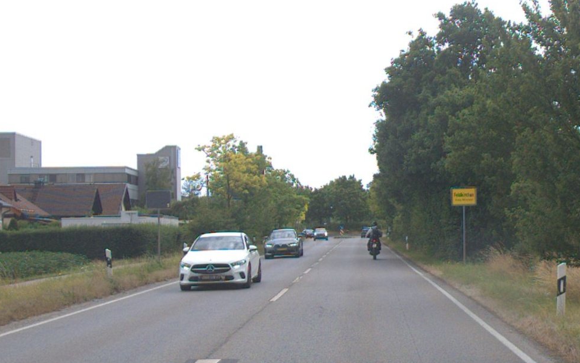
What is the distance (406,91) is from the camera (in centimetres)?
4287

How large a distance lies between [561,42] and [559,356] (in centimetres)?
897

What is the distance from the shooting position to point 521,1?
18.2 m

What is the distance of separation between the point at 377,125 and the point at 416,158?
7.00m

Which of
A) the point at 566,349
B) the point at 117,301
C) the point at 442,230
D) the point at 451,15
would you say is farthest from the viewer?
the point at 451,15

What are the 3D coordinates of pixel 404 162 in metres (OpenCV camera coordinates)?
(4.98, -0.82, 41.66)

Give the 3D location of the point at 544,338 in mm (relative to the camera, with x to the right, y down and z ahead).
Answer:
(3426, 2010, 12674)

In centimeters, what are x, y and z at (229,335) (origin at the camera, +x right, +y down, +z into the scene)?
(-85, 206, 1358)

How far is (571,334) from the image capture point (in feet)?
39.4

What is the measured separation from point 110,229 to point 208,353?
48.0 meters

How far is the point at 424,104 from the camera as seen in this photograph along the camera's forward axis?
42063 mm

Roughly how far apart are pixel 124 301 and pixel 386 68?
2632cm

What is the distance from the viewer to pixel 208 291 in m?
23.9

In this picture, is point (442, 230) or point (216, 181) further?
point (216, 181)

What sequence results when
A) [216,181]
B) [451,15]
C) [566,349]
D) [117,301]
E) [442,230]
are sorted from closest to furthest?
[566,349], [117,301], [442,230], [451,15], [216,181]

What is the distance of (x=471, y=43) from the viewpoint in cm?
4351

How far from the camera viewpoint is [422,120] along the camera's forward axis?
40866 mm

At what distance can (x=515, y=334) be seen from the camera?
1340 cm

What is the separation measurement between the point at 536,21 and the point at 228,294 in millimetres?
9020

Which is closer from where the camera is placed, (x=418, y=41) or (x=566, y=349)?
(x=566, y=349)

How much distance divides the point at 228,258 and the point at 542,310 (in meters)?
11.9

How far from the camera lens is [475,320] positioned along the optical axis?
50.7 ft

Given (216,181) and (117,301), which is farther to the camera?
(216,181)
